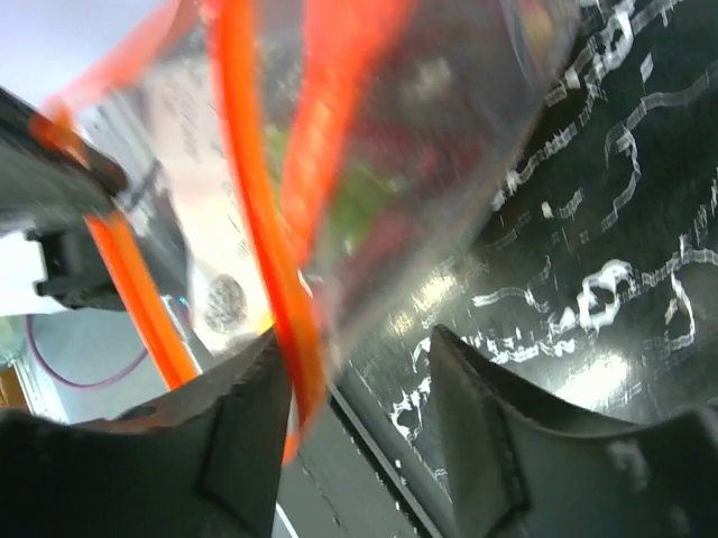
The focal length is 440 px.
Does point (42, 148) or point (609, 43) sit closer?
point (42, 148)

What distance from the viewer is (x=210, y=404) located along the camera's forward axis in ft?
0.261

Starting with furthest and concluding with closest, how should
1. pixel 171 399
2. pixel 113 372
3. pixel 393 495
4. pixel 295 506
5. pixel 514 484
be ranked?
pixel 113 372 > pixel 295 506 > pixel 393 495 > pixel 171 399 > pixel 514 484

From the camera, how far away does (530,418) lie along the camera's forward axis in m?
0.070

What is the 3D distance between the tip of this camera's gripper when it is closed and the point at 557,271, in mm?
180

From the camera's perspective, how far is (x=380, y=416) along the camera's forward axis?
357 mm

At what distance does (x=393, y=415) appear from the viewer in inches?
13.80

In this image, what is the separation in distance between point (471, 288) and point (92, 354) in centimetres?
58.0

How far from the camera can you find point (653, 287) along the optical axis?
0.249 m

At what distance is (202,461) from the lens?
0.063m

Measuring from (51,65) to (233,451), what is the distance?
0.654 m

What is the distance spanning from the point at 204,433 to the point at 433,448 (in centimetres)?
29.8

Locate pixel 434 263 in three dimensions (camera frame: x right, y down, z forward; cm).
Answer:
(5.3, -0.7, 32.6)

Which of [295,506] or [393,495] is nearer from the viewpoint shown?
[393,495]

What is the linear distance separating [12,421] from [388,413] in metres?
0.337

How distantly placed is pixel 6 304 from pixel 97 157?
29.2 cm

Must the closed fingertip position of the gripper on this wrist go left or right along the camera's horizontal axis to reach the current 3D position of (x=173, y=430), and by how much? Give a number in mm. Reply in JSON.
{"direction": "left", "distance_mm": 24}

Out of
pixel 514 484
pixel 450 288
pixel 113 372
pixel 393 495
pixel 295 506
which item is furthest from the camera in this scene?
pixel 113 372

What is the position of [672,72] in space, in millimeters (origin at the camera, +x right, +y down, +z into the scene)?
(172, -112, 241)

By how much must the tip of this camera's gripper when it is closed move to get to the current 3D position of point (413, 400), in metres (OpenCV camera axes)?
(0.040, 0.079, 0.190)

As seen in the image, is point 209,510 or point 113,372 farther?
point 113,372

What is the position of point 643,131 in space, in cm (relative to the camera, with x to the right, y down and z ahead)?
(16.1, -8.2, 25.0)

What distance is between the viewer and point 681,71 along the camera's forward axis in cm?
23.9

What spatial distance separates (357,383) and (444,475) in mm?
98

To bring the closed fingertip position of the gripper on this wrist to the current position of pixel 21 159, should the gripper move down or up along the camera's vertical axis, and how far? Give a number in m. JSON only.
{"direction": "up", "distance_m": 0.051}

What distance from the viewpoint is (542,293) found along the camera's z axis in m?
0.284

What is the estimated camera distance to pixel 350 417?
14.73 inches
